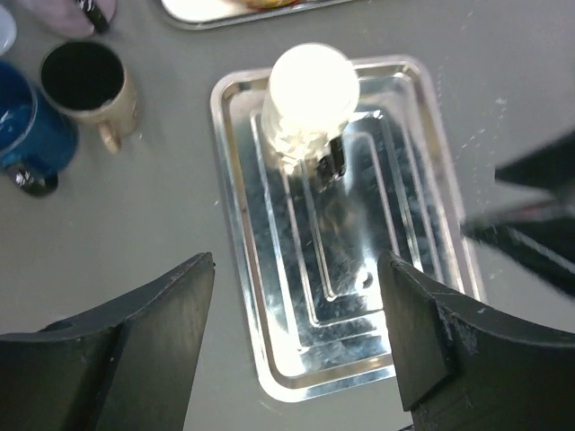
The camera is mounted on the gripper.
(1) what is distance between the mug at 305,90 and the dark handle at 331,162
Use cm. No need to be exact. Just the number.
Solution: 8
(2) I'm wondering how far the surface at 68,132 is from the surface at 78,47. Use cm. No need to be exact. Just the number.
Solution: 8
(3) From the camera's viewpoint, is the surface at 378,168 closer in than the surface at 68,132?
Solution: no
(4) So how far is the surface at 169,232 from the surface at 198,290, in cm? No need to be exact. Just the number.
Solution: 25
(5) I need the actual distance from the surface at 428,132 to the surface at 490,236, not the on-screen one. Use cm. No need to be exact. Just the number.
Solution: 23
